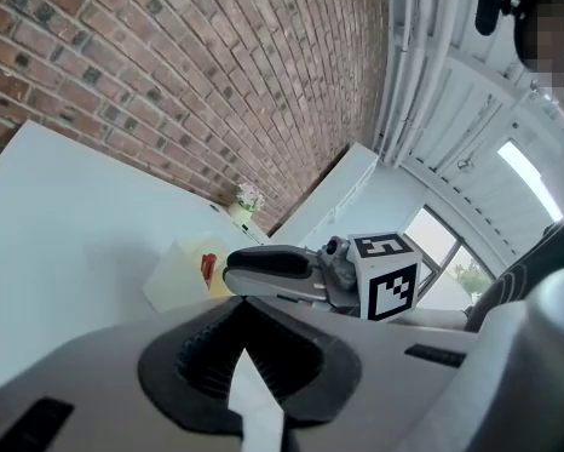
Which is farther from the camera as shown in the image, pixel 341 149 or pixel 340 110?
pixel 341 149

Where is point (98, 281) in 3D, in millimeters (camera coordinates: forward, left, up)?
(159, 226, -80)

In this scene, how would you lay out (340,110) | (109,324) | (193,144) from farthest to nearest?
1. (340,110)
2. (193,144)
3. (109,324)

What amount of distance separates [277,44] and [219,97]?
31.9cm

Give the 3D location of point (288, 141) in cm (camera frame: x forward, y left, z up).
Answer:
(99.8, -5.0, 48.9)

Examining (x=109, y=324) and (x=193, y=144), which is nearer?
(x=109, y=324)

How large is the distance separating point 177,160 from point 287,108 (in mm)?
588

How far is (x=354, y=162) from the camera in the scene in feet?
5.382

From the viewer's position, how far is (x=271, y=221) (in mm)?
1661

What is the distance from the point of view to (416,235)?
8.736 ft

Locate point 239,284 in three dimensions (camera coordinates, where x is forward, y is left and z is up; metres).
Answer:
(0.173, 0.041, -0.057)

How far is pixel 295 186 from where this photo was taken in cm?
151.4

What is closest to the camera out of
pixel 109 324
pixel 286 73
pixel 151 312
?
pixel 109 324

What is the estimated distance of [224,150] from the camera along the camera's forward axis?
70.8 cm

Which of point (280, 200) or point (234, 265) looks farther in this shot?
point (280, 200)

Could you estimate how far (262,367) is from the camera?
0.099m

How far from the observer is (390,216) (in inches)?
102.08

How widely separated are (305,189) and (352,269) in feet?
5.263

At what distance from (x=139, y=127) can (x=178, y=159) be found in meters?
0.190

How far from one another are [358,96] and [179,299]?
1691 millimetres

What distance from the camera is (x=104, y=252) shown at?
0.635 ft

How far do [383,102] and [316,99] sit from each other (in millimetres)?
1387

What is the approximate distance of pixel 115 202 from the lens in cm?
28.0
